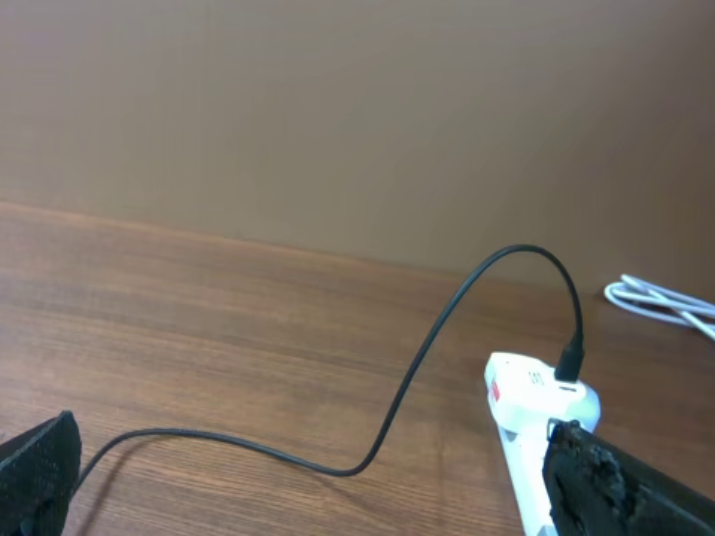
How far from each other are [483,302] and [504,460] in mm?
241

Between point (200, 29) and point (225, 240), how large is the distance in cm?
24.8

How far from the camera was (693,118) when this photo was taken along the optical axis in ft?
1.791

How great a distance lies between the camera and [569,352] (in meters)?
0.348

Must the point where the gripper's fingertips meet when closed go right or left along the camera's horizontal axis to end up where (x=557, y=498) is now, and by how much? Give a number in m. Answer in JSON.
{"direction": "right", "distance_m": 0.046}

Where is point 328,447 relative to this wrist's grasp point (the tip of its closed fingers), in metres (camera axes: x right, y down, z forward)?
(-0.012, 0.089, 0.238)

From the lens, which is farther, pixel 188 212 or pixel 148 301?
pixel 188 212

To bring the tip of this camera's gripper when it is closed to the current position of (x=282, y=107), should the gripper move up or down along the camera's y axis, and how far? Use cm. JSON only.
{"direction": "up", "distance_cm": 22.1}

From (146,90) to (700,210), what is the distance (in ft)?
2.171

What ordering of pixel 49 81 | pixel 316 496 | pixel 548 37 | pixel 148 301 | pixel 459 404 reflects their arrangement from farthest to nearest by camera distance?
pixel 49 81 → pixel 548 37 → pixel 148 301 → pixel 459 404 → pixel 316 496

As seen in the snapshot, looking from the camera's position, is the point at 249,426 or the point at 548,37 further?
the point at 548,37

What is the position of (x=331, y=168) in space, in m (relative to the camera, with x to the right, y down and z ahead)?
(-0.033, -0.120, 0.584)

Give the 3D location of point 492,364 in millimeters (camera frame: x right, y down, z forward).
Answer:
(108, 78, 402)

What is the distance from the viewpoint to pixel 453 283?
60.3 centimetres

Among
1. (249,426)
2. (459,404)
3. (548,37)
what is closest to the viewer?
(249,426)

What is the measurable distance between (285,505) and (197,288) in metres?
0.273

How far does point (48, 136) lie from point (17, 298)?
259 millimetres

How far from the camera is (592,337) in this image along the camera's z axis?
0.539 m

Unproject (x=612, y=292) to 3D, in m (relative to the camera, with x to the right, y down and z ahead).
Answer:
(0.312, 0.030, 0.621)

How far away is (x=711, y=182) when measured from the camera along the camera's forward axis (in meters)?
0.575

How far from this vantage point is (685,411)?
445 millimetres

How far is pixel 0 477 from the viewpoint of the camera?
6.7cm

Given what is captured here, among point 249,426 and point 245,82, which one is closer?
point 249,426

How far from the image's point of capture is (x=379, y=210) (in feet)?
1.985

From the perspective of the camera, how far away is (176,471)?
29.1 centimetres

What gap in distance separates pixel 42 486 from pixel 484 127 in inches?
21.83

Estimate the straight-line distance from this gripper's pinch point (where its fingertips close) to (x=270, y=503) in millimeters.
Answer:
222
